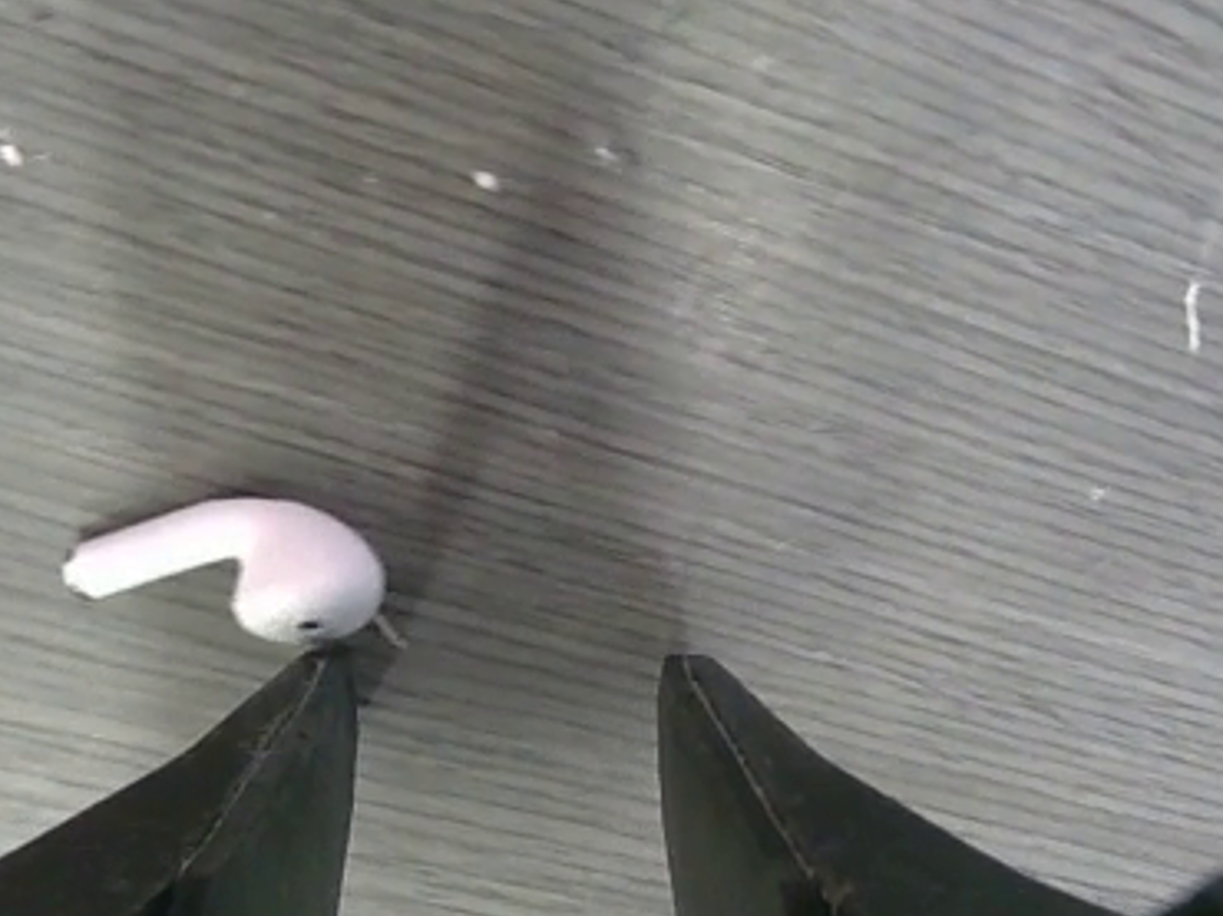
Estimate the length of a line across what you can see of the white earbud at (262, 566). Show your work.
Real size: about 3.1 cm
Endpoints: (109, 529), (385, 596)
Apparent size = sqrt((385 - 109)^2 + (596 - 529)^2) = 284 px
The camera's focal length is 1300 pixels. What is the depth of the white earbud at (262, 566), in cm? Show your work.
Distance = focal length * real size / apparent size = 1300 * 3.1 / 284 = 14.2 cm
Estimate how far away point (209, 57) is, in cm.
11.8
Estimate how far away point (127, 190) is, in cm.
12.3
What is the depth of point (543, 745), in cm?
15.8
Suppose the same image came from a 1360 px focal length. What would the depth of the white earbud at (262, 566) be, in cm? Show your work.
Distance = focal length * real size / apparent size = 1360 * 3.1 / 284 = 14.8 cm
